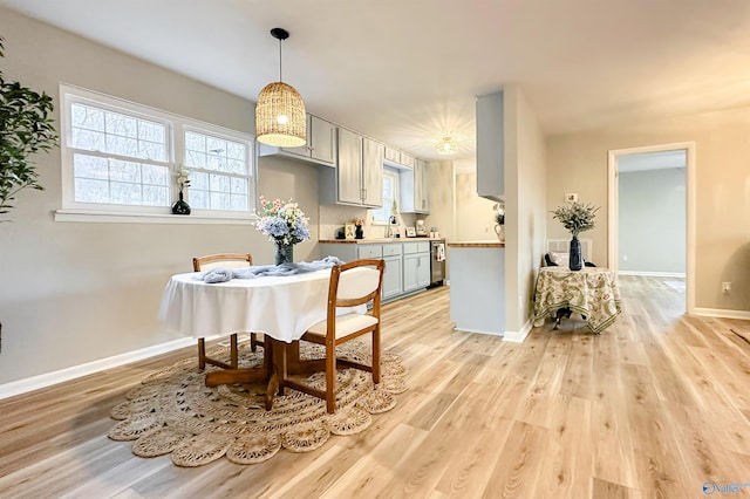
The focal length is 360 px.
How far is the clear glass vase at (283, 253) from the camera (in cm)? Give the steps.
Opposite edges: (282, 242), (282, 264)
Actual size ≈ 15.0 cm
Size in the image = 264 - 242 = 22 px
Depth = focal length × actual size / size in the image = 360 × 15.0 / 22 = 245.5 cm
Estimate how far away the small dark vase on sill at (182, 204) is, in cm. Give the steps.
Opposite edges: (181, 190), (181, 215)
Actual size ≈ 22.7 cm
Size in the image = 215 - 190 = 25 px
Depth = focal length × actual size / size in the image = 360 × 22.7 / 25 = 326.9 cm
